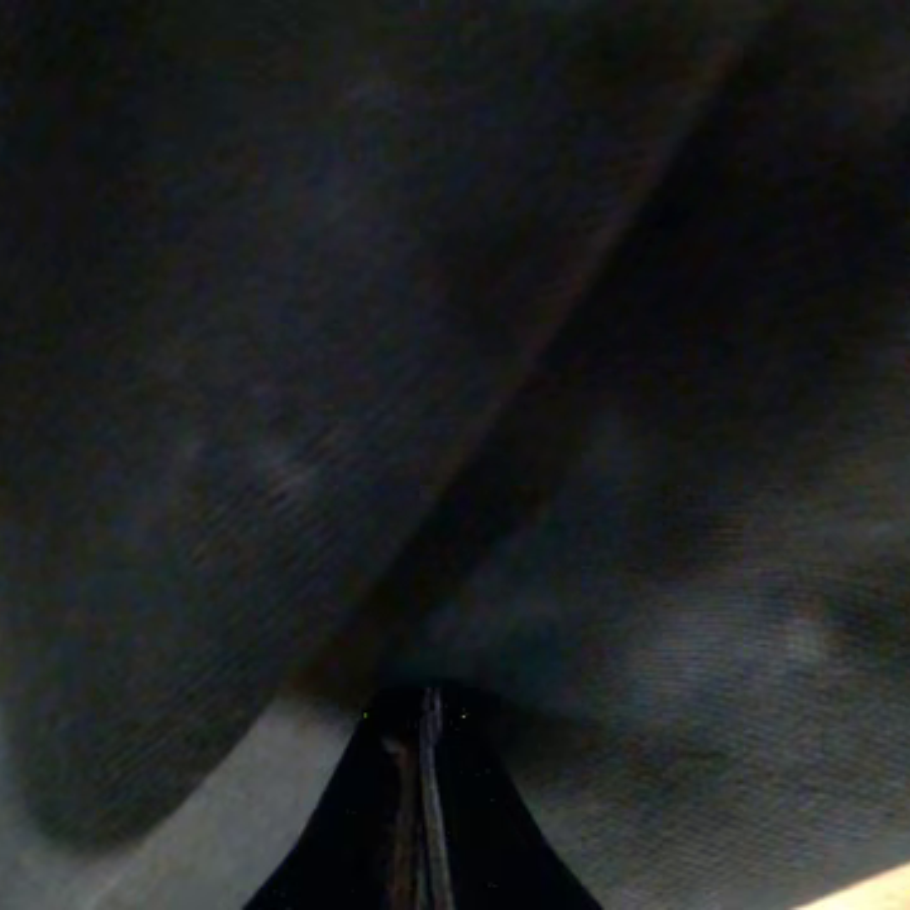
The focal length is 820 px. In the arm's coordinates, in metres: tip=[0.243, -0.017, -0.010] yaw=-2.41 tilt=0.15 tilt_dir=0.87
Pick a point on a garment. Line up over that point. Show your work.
Garment: pixel (590, 357)
Spot straight below the gripper: (415, 727)
Offset right in the picture ≈ 0.016 m
Offset up in the picture ≈ 0.048 m
Picture right, in the arm's axes = (cos(yaw), sin(yaw)) = (cos(-2.41), sin(-2.41)) = (-0.744, -0.668)
Picture up, in the arm's axes = (-sin(yaw), cos(yaw)) = (0.668, -0.744)
Move = offset right · picture right + offset up · picture up = 0.016 · (-0.744, -0.668) + 0.048 · (0.668, -0.744) = (0.020, -0.046) m
Target = tip + move = (0.243, -0.017) + (0.020, -0.046) = (0.263, -0.063) m
Length of the move = √(0.020² + (-0.046)²) = 0.050 m
Already lined up (within 0.02 m)? 0.050 ≥ 0.02, so no
